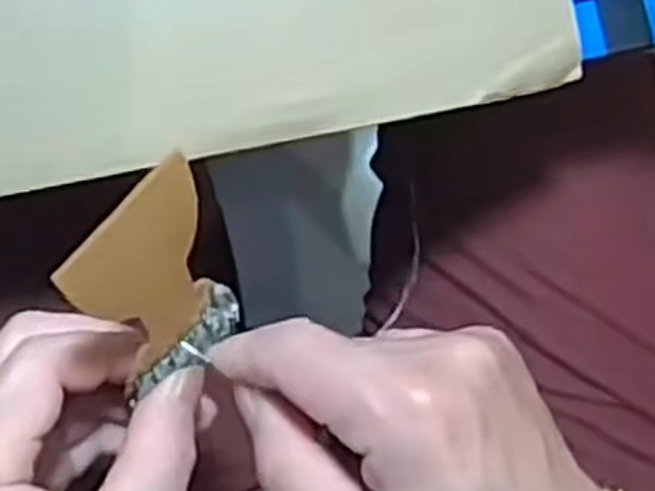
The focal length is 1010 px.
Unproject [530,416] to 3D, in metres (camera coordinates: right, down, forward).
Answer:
(0.051, 0.042, 0.272)

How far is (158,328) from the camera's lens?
0.285 m

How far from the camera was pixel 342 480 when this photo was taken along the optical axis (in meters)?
0.275

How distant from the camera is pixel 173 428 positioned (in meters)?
0.289

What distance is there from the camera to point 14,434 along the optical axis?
0.872 feet

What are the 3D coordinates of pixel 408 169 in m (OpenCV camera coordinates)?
(0.036, -0.036, 0.470)

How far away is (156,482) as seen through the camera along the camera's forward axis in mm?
280

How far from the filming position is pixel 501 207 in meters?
0.432

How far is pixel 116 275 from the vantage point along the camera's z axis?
0.853 ft

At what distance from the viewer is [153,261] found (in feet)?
0.888

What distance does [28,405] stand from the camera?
0.269m

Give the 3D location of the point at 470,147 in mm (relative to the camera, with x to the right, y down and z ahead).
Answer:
(60, -43, 437)

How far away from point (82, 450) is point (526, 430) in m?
0.136
